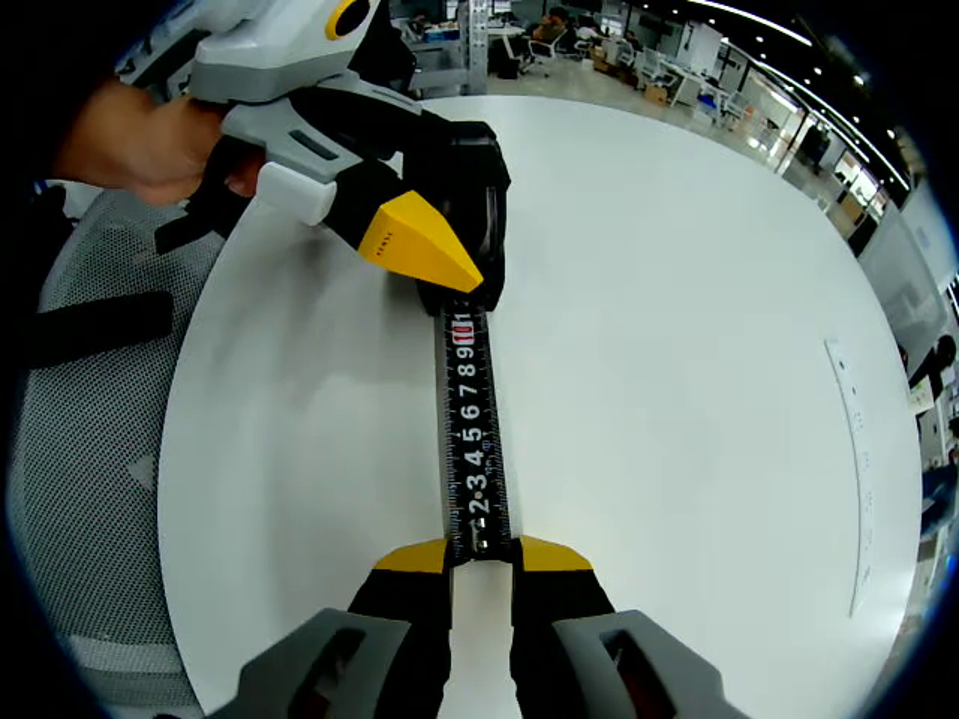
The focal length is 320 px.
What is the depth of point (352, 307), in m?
0.171
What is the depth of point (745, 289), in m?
0.184
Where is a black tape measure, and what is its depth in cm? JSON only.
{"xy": [474, 478], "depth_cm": 11.6}
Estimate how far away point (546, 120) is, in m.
0.277
